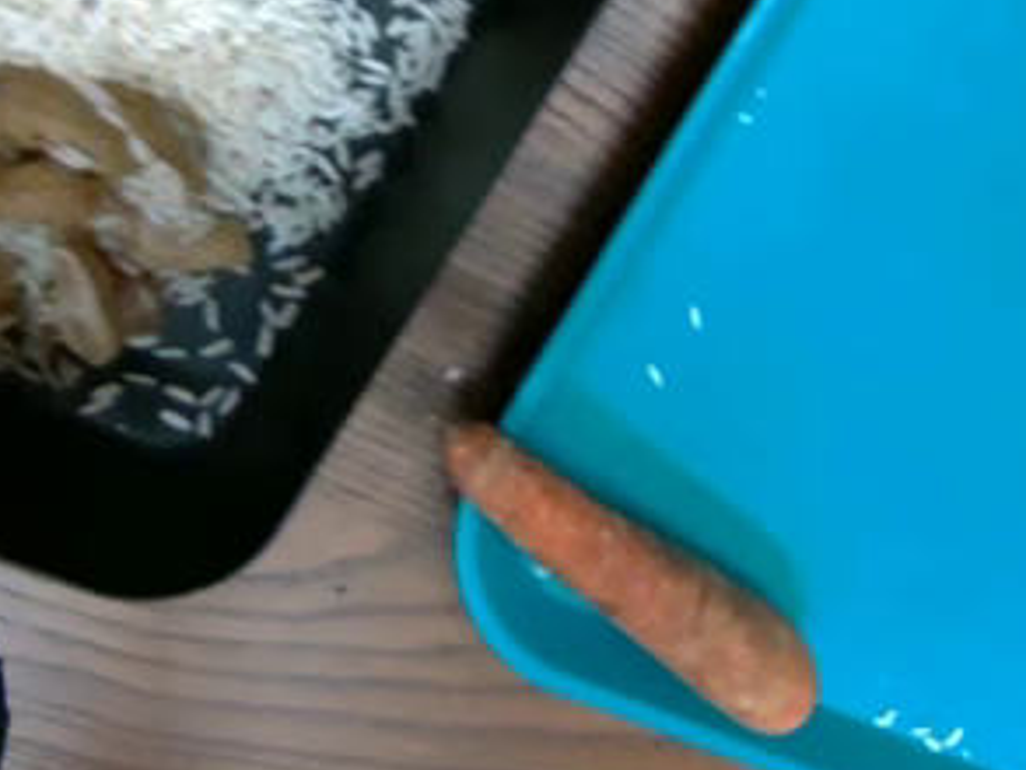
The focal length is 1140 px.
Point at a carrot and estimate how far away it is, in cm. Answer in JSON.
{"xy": [695, 617], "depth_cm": 24.4}
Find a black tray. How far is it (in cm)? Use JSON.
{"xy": [134, 512], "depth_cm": 22.2}
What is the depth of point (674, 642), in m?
0.245
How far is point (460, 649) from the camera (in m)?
0.271
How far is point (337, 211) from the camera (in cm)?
22.8
